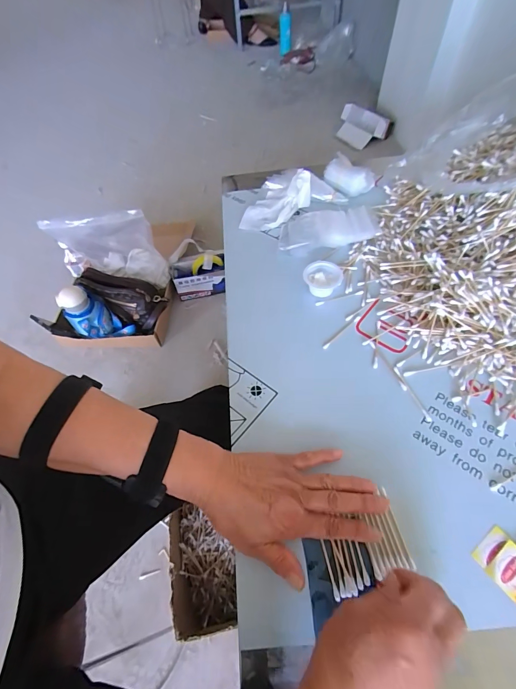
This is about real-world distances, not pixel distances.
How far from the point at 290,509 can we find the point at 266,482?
0.03m

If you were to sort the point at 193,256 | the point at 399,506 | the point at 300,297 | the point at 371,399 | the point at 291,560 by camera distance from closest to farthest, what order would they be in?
1. the point at 291,560
2. the point at 399,506
3. the point at 371,399
4. the point at 300,297
5. the point at 193,256

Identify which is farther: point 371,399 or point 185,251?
point 185,251

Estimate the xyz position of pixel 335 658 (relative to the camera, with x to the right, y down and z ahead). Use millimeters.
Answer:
(50, 204, 214)

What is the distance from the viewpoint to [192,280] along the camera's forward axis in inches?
41.15

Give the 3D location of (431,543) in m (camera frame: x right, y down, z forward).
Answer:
(0.163, 0.187, 0.309)

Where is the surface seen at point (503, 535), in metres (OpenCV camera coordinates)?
(0.227, 0.176, 0.304)

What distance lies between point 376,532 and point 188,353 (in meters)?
0.80

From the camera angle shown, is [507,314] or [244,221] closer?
[507,314]

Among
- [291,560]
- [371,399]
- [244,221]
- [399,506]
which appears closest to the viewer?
[291,560]

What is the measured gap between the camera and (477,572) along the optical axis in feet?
0.96

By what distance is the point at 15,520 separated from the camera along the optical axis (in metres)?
0.27

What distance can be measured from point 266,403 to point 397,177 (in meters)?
0.47

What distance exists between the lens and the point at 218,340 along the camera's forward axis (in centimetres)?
100.7

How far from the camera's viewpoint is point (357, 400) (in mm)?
389

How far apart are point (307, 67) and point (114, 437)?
2.51 meters

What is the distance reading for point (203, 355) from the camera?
1000 mm

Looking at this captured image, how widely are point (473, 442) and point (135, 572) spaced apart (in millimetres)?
703

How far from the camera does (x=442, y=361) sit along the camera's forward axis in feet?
1.33

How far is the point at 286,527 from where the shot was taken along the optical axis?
0.968 feet

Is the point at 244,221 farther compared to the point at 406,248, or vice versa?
the point at 244,221

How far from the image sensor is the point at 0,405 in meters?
0.24

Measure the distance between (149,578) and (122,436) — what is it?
0.59 m
